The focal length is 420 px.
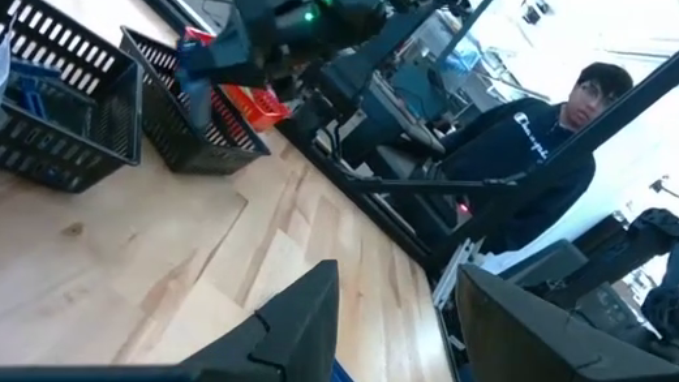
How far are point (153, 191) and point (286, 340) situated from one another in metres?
0.366

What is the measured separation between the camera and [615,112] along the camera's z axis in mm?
661

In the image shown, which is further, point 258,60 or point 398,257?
point 398,257

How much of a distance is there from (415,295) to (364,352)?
0.244m

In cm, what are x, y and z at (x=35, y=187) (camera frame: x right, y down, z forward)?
(-20.8, -0.2, 29.8)

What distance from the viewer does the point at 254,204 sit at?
0.513 metres

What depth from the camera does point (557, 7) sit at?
10.736 ft

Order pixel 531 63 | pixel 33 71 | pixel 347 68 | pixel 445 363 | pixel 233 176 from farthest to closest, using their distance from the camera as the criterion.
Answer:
1. pixel 531 63
2. pixel 347 68
3. pixel 445 363
4. pixel 233 176
5. pixel 33 71

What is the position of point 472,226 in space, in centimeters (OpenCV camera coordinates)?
(25.9, 6.9, 80.8)

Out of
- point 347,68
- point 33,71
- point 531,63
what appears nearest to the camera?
point 33,71

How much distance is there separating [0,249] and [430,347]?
517 mm

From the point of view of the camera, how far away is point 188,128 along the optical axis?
1.371ft

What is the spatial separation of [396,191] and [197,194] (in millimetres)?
446

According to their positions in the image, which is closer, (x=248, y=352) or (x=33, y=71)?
(x=248, y=352)

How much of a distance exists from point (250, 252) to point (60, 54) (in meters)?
0.242

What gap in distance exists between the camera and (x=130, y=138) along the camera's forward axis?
0.323m

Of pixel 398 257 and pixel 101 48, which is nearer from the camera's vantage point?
pixel 101 48

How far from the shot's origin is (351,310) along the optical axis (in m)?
0.508

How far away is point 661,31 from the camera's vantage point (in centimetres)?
299.6

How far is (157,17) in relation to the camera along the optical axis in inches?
27.11

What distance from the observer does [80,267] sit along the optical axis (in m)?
0.278

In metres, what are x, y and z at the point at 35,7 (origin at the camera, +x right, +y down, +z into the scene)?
(-0.237, -0.143, 0.344)

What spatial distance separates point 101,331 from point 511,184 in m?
0.695
